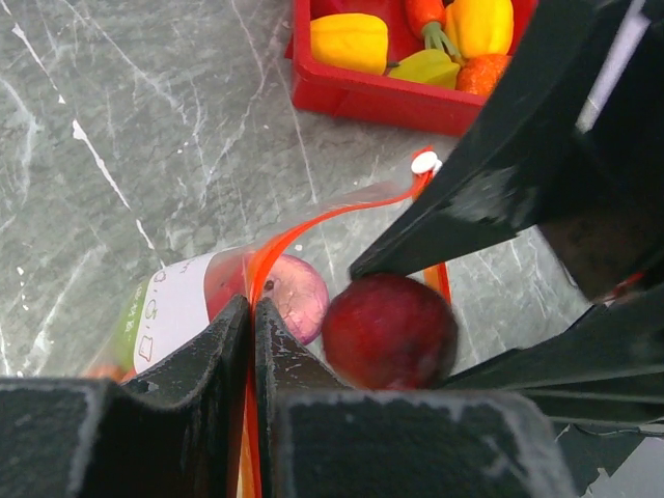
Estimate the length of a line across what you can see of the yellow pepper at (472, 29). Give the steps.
Actual size: about 7.4 cm
Edge pixels: (444, 29), (513, 29)
Size in the image = 513 - 444 = 69 px
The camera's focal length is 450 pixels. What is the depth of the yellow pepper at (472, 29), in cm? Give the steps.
Distance = focal length * actual size / size in the image = 450 * 7.4 / 69 = 48.3 cm
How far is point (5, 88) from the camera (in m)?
0.403
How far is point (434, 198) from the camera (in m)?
0.152
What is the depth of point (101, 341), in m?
0.358
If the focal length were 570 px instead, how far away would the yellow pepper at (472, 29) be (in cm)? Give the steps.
Distance = focal length * actual size / size in the image = 570 * 7.4 / 69 = 61.1 cm
